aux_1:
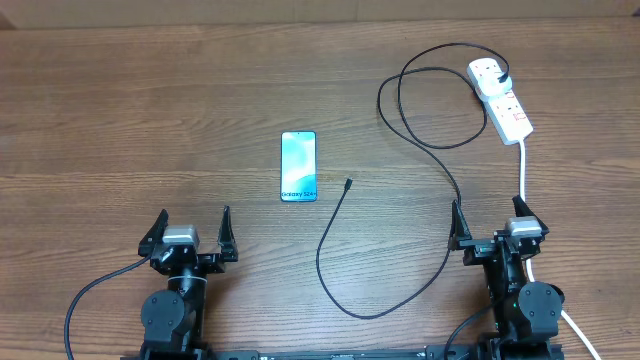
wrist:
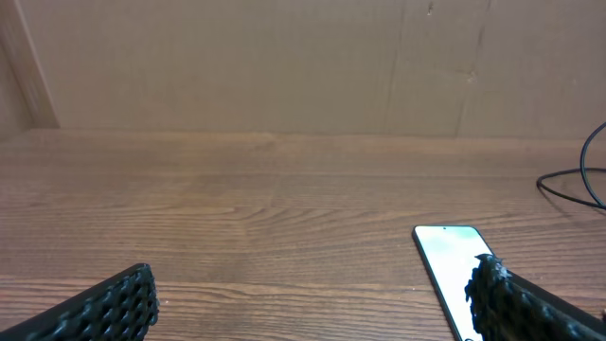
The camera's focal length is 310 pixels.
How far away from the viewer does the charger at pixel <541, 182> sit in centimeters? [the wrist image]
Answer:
About 46.9 centimeters.
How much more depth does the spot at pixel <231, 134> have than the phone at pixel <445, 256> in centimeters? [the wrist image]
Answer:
About 28.1 centimeters.
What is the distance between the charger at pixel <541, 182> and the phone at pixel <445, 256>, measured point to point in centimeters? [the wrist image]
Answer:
About 26.9 centimeters.
